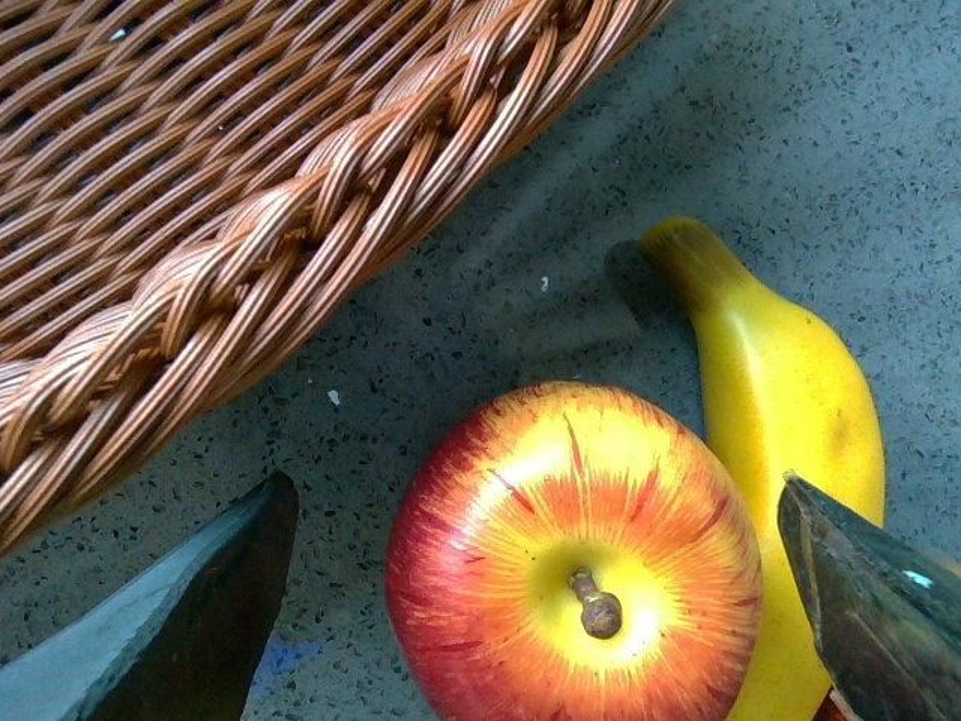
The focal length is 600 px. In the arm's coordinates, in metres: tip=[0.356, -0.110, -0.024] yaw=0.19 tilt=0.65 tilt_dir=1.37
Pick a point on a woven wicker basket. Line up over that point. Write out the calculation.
Woven wicker basket: at (218, 164)
Where the gripper would land: (532, 493)
Error right in the picture ≈ -0.057 m
Error up in the picture ≈ 0.068 m
Picture right, in the arm's axes = (cos(yaw), sin(yaw)) = (cos(0.19), sin(0.19)) = (0.982, 0.189)
Picture up, in the arm's axes = (-sin(yaw), cos(yaw)) = (-0.189, 0.982)
Move = error right × picture right + error up × picture up = -0.057 × (0.982, 0.189) + 0.068 × (-0.189, 0.982) = (-0.069, 0.056) m
Goal = tip + move = (0.356, -0.110) + (-0.069, 0.056) = (0.287, -0.054) m
Distance to move = √((-0.069)² + 0.056²) = 0.089 m
Lined up to begin with (within 0.02 m)? 0.089 ≥ 0.02, so no
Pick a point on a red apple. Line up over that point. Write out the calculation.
Red apple: at (568, 491)
Where the gripper would land: (532, 493)
Error right in the picture ≈ 0.005 m
Error up in the picture ≈ 0.001 m
Picture right, in the arm's axes = (cos(yaw), sin(yaw)) = (cos(0.19), sin(0.19)) = (0.982, 0.189)
Picture up, in the arm's axes = (-sin(yaw), cos(yaw)) = (-0.189, 0.982)
Move = error right × picture right + error up × picture up = 0.005 × (0.982, 0.189) + 0.001 × (-0.189, 0.982) = (0.005, 0.002) m
Goal = tip + move = (0.356, -0.110) + (0.005, 0.002) = (0.361, -0.108) m
Distance to move = √(0.005² + 0.002²) = 0.005 m
Lined up to begin with (within 0.02 m)? 0.005 < 0.02, so yes
